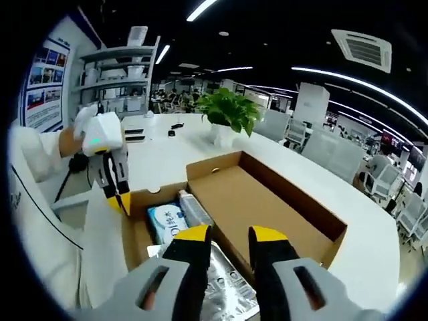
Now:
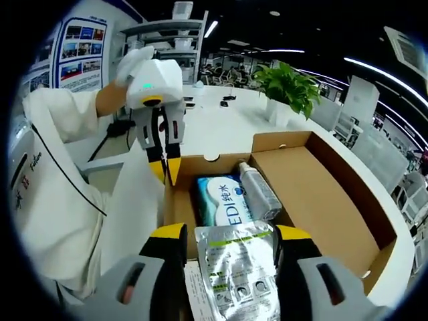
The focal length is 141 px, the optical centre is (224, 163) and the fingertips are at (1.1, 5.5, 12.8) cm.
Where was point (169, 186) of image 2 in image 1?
[126, 217]
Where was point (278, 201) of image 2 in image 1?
[210, 219]
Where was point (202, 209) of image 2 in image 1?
[154, 233]
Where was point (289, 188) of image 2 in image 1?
[221, 207]
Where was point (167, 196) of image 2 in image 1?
[126, 225]
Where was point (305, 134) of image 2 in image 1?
[236, 154]
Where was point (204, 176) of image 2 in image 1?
[153, 205]
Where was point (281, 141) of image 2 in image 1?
[213, 166]
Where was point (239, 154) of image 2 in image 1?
[177, 184]
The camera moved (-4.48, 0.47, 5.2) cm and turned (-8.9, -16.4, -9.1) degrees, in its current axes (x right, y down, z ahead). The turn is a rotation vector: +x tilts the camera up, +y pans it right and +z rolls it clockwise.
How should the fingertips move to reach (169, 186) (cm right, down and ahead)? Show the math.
Match in image 1: (126, 217)
Lens distortion: too large to triangulate
Estimated depth ≈ 21.2 cm
Right of the camera ≈ -8.8 cm
Down from the camera ≈ 3.8 cm
From the fingertips = (right, down, depth) - fingertips = (-8.8, 3.8, 21.2) - (1.1, 5.5, 12.8) = (-9.9, -1.7, 8.4) cm
Would closing now pinch that exact spot? no
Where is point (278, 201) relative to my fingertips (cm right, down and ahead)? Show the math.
Match in image 1: (210, 219)
Lens distortion: too large to triangulate
Estimated depth ≈ 17.5 cm
Right of the camera ≈ 7.3 cm
Down from the camera ≈ 5.2 cm
From the fingertips = (right, down, depth) - fingertips = (7.3, 5.2, 17.5) - (1.1, 5.5, 12.8) = (6.2, -0.3, 4.7) cm
Would closing now pinch that exact spot? no
